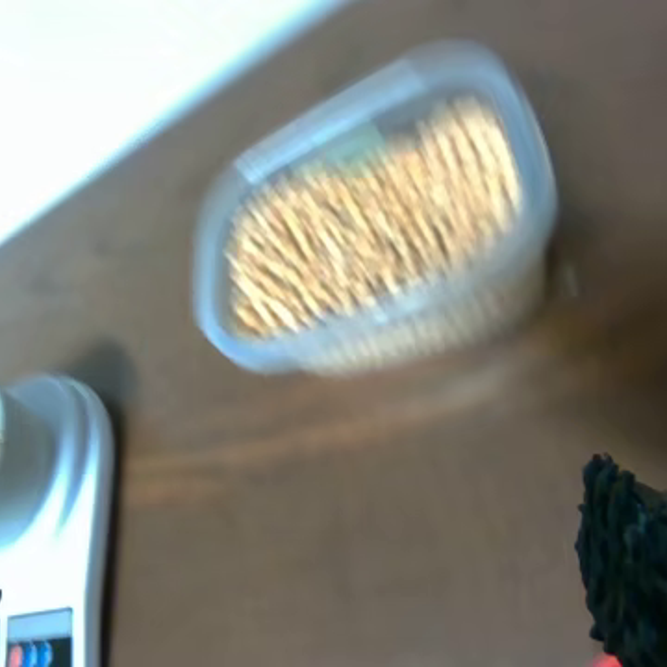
What lateral and vertical jog brings the TCP onto the line toward the tub @ (378, 204)? Give it in meters. Just the number. Positive means right and down. (+0.055, -0.007)
Would you need to slide right to line up with the scale @ (69, 538)? No
How far ahead of the fingertips is the tub @ (378, 204), measured along the gripper's pointing direction? Give it in meters. Just the number. 0.215
How deep is the scale @ (69, 538) relative to the fingertips, in the gripper's pointing direction? Give it in meters. Just the number. 0.203
